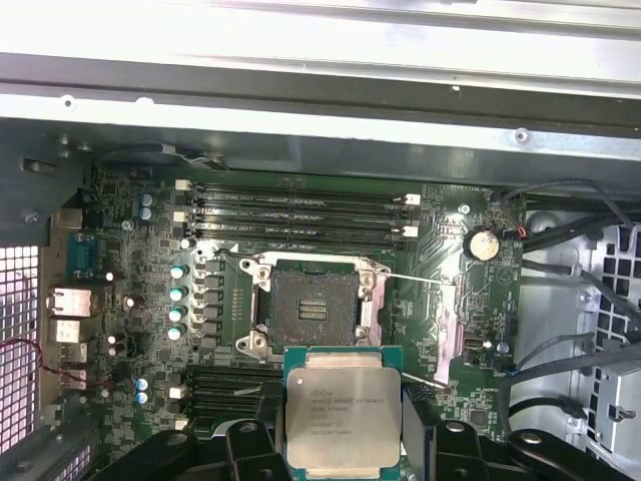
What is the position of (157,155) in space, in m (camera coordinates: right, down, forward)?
(-0.098, -0.054, 0.238)

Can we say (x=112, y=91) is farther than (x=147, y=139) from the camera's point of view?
No

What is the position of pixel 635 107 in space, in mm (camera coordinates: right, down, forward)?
(98, -43, 122)

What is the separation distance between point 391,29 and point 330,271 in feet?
0.610

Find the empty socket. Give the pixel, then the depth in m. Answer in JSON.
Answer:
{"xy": [308, 312], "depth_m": 0.272}

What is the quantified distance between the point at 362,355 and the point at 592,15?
12.52 inches

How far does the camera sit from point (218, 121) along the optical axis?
12.0 centimetres

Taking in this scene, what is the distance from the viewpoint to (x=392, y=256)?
0.901 ft

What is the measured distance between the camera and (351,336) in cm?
27.3

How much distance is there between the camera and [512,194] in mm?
249

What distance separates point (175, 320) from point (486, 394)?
22.3cm

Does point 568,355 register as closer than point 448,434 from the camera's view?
No

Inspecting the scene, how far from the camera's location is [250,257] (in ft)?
0.892

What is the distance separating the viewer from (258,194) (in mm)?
270

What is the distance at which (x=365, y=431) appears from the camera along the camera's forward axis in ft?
0.469

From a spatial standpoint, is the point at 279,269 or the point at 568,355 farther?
the point at 568,355

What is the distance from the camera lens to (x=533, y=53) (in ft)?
0.970

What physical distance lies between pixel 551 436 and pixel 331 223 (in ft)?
0.618
